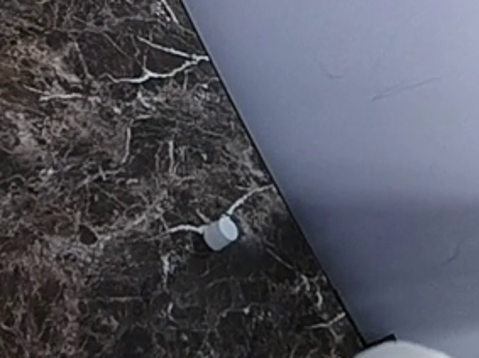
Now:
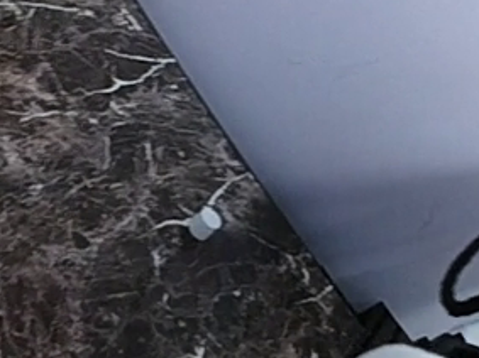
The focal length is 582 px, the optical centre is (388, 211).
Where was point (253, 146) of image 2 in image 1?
[279, 156]
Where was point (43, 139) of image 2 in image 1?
[61, 122]
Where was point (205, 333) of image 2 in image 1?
[208, 350]
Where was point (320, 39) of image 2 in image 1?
[362, 56]
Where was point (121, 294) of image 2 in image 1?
[123, 298]
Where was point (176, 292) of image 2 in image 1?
[182, 303]
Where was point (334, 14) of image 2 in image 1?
[380, 31]
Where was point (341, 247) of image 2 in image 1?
[357, 273]
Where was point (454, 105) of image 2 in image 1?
out of view
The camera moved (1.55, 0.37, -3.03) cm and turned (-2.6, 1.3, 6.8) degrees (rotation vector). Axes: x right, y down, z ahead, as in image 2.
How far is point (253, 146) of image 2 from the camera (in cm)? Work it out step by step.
In image 1: (279, 156)
Lens distortion: small
Corrected for the turn = (279, 156) rotated by (2.6, -1.3, -6.8) degrees = (257, 143)
Disparity in x = 257 - 253 = 4 px, too small to triangulate
Depth ≈ 76.3 cm
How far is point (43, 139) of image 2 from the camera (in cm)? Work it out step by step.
In image 1: (61, 122)
Lens distortion: too large to triangulate
Depth ≈ 43.1 cm
